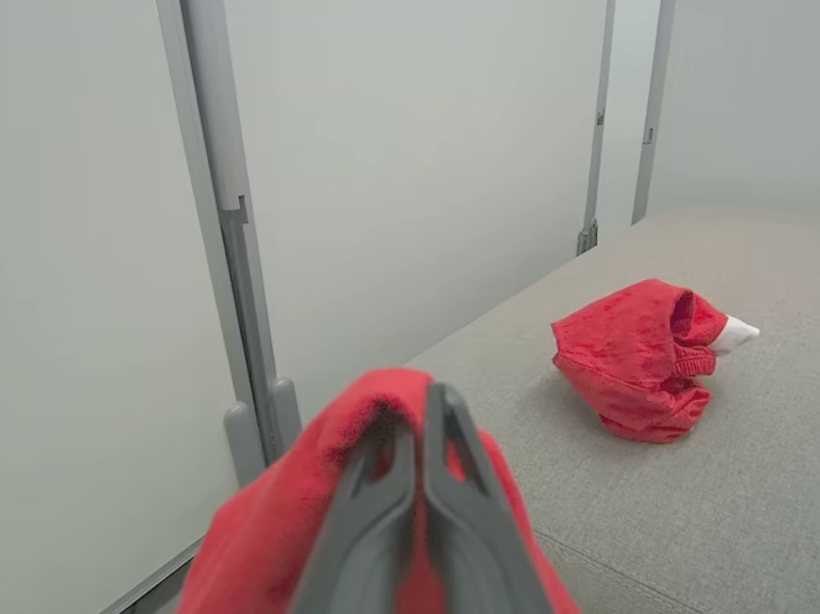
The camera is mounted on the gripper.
Give your best guess for how wide the cloth located at (641, 341) is. Answer in a sentence.
Measured across, the cloth located at (641, 341) comes to 12.4 cm.

what depth is the grey seat at
Answer in a sentence.
Along the camera's viewing axis, the grey seat is 40.9 cm out.

